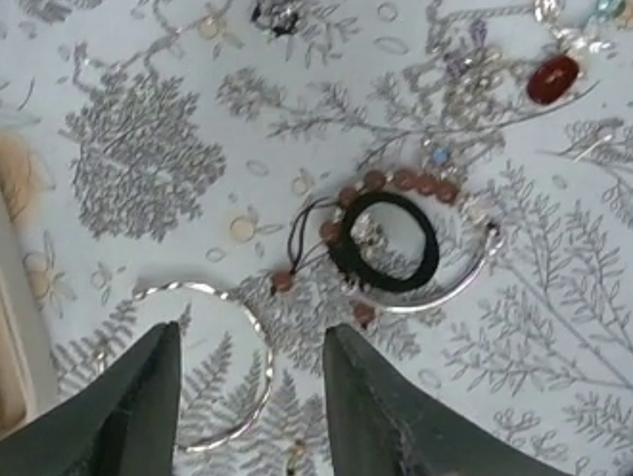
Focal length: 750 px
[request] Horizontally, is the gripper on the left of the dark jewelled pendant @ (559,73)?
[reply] yes
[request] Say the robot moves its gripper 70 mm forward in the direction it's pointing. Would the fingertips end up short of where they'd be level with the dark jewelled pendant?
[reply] yes
